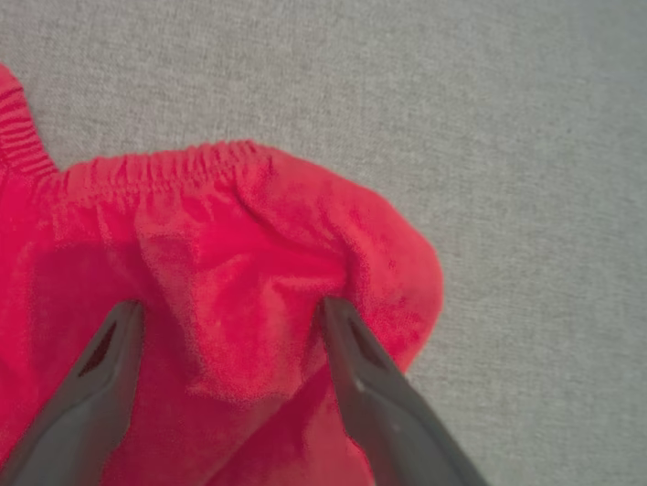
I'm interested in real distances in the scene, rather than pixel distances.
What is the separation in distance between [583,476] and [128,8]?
0.234m

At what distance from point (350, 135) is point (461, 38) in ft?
0.245

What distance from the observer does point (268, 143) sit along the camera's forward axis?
0.156m

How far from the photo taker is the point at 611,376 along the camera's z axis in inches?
7.61

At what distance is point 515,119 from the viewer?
20.3 centimetres

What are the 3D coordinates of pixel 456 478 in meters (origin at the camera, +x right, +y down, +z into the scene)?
(0.018, 0.033, 0.065)

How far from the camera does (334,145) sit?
16.6 centimetres

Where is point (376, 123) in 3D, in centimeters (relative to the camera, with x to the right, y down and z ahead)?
(1.9, -4.4, 17.5)

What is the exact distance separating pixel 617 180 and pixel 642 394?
90mm

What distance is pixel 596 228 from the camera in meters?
0.207

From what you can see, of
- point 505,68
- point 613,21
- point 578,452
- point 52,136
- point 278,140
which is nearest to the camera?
point 52,136

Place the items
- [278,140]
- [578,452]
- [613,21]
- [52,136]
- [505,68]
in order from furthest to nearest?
[613,21]
[505,68]
[578,452]
[278,140]
[52,136]

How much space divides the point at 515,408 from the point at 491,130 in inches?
4.20

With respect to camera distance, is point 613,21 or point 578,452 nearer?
point 578,452

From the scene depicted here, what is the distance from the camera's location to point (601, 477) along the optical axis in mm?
183

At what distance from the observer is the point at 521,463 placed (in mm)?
170

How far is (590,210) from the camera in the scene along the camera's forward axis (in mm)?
208

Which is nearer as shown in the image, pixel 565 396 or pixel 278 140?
pixel 278 140

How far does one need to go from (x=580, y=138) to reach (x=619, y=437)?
123mm

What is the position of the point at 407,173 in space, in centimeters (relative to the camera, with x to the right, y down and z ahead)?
(3.0, -2.5, 17.5)

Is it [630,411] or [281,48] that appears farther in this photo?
[630,411]

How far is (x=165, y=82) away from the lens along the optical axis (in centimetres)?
14.7

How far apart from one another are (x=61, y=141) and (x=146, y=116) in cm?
2.8
